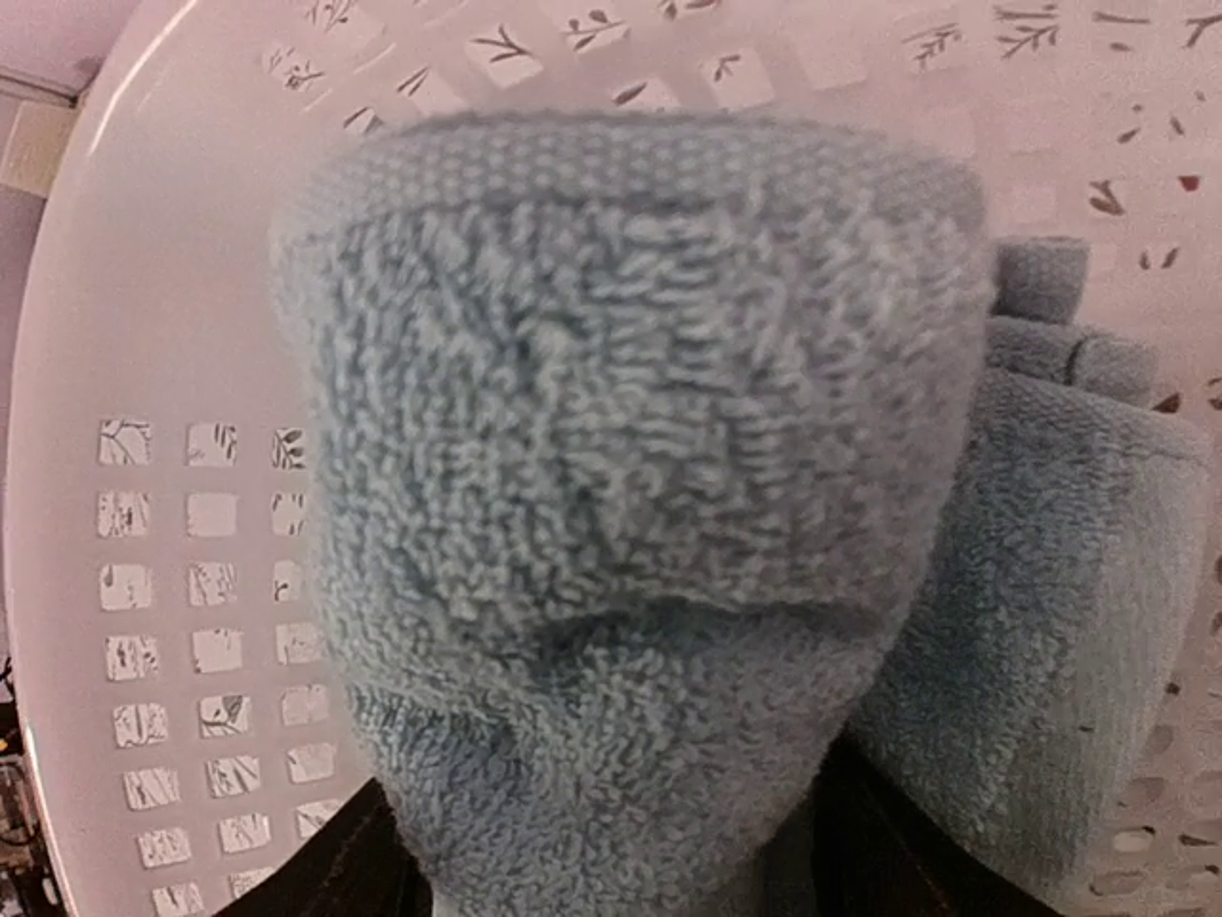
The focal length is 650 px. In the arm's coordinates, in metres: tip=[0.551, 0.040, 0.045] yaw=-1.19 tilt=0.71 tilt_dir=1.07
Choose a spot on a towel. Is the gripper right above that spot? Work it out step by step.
Towel: pixel (642, 371)
Spot straight below the gripper: (623, 787)
Gap right in the picture ≈ 0.029 m
Gap up in the picture ≈ 0.053 m
Picture right, in the arm's axes = (cos(yaw), sin(yaw)) = (cos(-1.19), sin(-1.19)) = (0.372, -0.928)
Picture up, in the arm's axes = (-sin(yaw), cos(yaw)) = (0.928, 0.372)
Move = gap right * picture right + gap up * picture up = 0.029 * (0.372, -0.928) + 0.053 * (0.928, 0.372) = (0.060, -0.007) m
Target = tip + move = (0.551, 0.040) + (0.060, -0.007) = (0.611, 0.033) m
Distance to move = sqrt(0.060^2 + (-0.007)^2) = 0.060 m
Lined up (within 0.02 m)? 0.060 >= 0.02, so no
